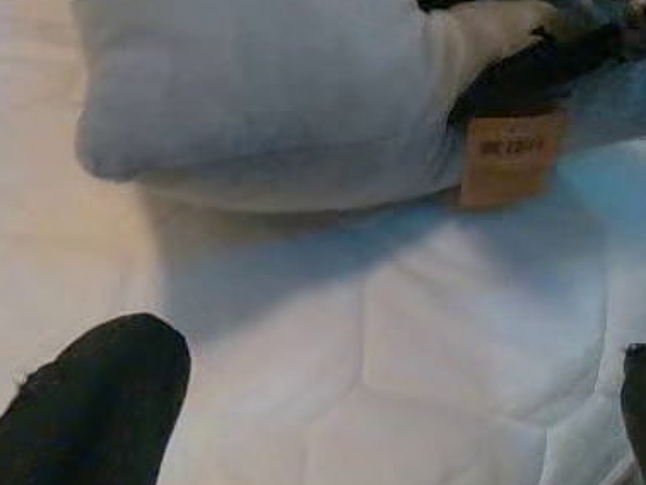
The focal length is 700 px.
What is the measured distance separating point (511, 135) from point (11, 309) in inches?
9.45

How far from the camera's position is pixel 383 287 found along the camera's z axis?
0.333 m

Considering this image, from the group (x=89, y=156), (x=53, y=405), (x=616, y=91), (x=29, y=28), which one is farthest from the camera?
(x=29, y=28)

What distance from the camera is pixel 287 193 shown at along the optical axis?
284 millimetres

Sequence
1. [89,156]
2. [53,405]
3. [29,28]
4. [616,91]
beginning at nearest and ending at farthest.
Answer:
[53,405], [89,156], [616,91], [29,28]

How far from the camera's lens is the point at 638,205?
1.231 feet

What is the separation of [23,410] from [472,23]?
0.254 m

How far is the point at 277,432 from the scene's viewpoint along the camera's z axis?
0.289 metres

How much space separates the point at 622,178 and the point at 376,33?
188 mm

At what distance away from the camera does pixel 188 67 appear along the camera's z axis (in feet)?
0.802

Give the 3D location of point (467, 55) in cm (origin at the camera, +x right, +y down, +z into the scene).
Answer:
(5.7, -7.4, 28.4)

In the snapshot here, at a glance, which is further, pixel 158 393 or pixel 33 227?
pixel 33 227

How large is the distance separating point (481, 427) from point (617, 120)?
0.499 ft

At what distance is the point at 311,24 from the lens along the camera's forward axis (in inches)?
10.17

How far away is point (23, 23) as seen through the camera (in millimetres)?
478

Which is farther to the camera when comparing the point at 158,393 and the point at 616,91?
the point at 616,91

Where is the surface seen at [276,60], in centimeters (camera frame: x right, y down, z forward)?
(-1.6, -6.3, 25.2)

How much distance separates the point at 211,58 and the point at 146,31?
0.083ft

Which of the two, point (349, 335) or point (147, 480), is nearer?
point (147, 480)

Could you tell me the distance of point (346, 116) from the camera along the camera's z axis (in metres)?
0.266

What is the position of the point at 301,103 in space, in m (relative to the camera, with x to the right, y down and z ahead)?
(-0.007, -0.049, 0.256)

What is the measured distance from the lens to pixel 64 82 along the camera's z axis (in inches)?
17.15

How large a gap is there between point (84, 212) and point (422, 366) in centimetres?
18.9
